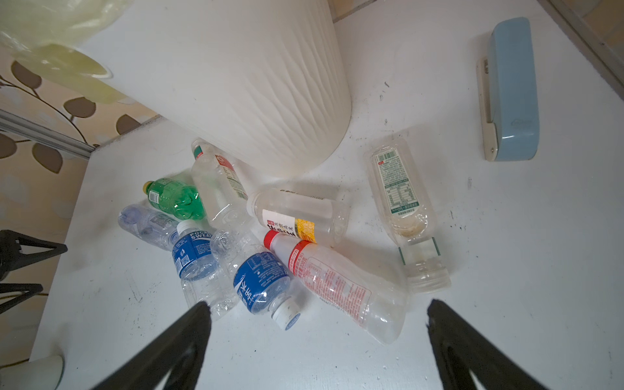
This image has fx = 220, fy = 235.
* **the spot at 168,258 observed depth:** 0.42m
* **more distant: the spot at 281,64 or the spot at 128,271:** the spot at 128,271
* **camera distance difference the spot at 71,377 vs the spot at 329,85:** 0.15m
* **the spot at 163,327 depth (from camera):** 0.38m
